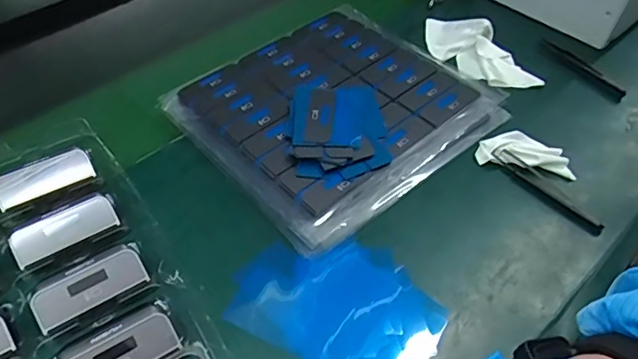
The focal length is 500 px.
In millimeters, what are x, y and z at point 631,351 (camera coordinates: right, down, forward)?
(159, 88, 258)

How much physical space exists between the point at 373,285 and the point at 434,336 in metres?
0.055

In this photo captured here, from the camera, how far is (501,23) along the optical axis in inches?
23.63

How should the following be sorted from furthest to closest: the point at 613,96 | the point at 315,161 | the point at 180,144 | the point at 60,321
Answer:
the point at 613,96, the point at 180,144, the point at 315,161, the point at 60,321

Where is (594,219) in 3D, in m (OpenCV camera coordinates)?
(0.227, 0.033, 0.415)

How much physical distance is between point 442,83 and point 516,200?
0.470ft

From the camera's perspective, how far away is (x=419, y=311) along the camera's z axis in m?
0.364

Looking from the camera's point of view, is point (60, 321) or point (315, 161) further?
point (315, 161)

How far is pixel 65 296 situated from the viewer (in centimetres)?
33.6

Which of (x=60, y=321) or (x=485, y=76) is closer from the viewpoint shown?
(x=60, y=321)

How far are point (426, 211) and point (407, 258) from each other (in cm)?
5.0

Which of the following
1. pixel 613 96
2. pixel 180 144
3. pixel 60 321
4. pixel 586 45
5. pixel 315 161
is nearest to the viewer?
pixel 60 321

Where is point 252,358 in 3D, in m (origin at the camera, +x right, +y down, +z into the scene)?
(-0.045, 0.122, 0.337)

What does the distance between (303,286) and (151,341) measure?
0.113 m

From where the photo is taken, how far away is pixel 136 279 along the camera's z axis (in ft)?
1.153

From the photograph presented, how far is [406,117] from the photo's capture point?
1.540ft

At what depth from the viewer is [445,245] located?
1.311 ft

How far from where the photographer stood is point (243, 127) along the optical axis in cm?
45.9

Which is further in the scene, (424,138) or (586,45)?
(586,45)

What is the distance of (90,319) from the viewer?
1.099 ft

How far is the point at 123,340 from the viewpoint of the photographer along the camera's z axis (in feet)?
1.034

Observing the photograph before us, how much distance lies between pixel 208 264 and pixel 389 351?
149 mm

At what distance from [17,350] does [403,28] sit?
56.2 cm
